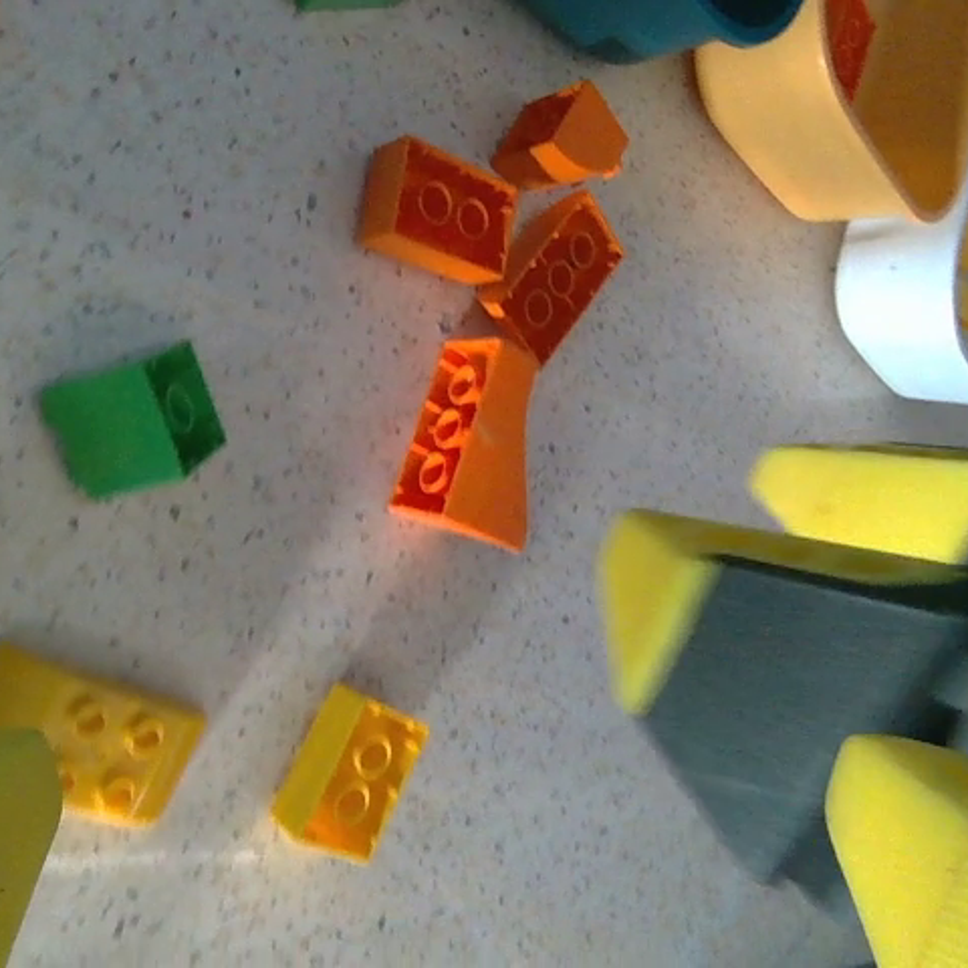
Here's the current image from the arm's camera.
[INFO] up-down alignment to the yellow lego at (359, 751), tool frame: 5 inches down
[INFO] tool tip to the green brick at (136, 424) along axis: 4 inches
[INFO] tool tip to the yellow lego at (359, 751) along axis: 5 inches
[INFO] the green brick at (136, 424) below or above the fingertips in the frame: above
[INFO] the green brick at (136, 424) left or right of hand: left
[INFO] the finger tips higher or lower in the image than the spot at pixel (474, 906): higher
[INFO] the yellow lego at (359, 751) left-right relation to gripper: left
